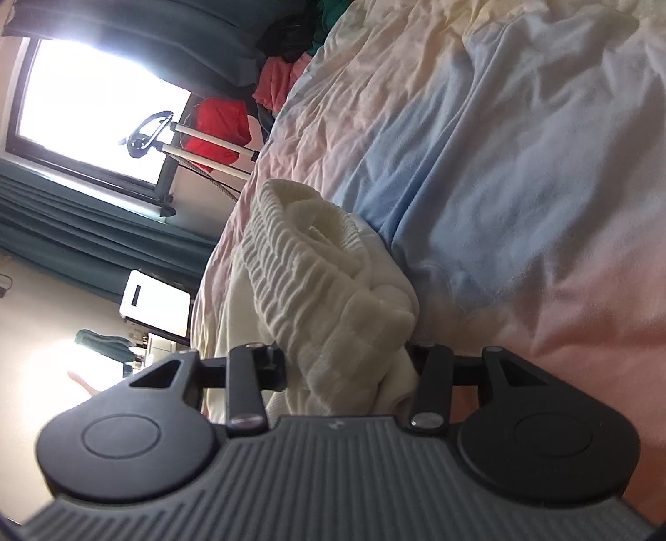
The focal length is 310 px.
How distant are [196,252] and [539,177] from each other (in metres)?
1.941

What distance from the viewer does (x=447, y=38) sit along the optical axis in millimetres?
259

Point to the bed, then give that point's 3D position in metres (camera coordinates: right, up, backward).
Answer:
[520,175], at (0.107, 0.049, -0.157)

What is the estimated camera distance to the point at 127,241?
1.610 metres

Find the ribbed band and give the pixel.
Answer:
(300, 266)

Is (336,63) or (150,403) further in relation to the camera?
(336,63)

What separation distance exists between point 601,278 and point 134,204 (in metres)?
2.083

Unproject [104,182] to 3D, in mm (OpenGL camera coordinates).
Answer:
(-1502, 482, -1514)

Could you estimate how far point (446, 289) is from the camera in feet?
0.614

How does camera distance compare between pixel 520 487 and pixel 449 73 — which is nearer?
pixel 520 487

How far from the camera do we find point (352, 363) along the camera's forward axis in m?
0.101

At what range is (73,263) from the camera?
1.535 m

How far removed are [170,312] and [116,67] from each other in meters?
1.428

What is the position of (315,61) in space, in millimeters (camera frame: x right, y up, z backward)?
(-50, 392, -530)

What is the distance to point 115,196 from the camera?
5.061 feet

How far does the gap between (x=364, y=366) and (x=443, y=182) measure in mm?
153

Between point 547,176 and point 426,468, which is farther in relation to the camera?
point 547,176

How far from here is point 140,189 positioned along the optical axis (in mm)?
1652

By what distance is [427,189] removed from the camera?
0.214 m
